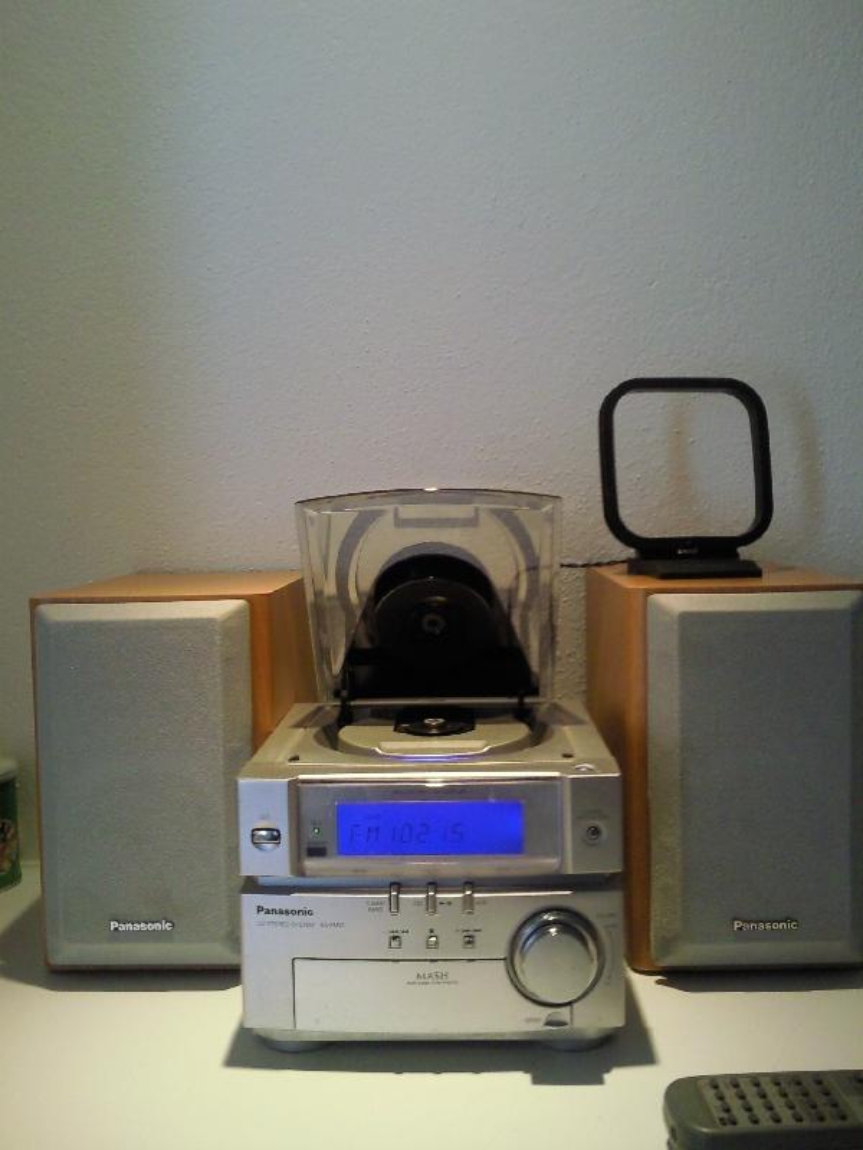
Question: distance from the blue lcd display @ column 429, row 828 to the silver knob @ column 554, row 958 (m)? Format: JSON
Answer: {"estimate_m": 0.078}

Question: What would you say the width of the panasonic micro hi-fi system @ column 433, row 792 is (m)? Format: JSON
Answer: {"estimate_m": 0.169}

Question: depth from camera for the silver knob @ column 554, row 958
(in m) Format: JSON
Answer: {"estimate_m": 0.645}

